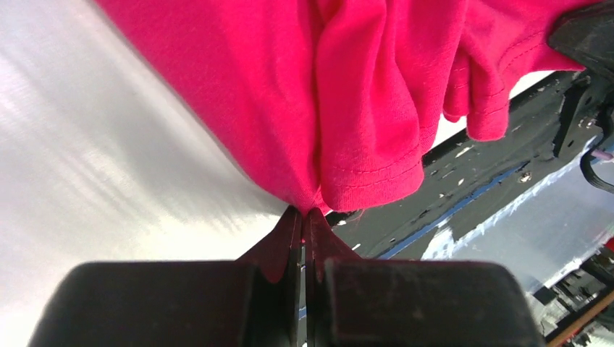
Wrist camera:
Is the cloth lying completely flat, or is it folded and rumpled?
It is partly folded over and rumpled.
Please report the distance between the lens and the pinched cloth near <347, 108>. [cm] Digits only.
10.7
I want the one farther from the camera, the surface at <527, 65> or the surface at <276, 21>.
surface at <527, 65>
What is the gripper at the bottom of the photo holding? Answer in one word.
Cloth
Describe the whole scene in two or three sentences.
A bright pinkish-red cloth is spread over a pale, smooth surface, with one corner between the tips of a dark gripper. Beside the pale surface is a worn black edge with a thin blue line along it. Speckled, pebbly-looking ground shows at the lower right, and another dark gripper-like object is at the upper right.
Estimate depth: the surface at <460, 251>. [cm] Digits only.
27.9
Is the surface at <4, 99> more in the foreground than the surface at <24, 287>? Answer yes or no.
yes
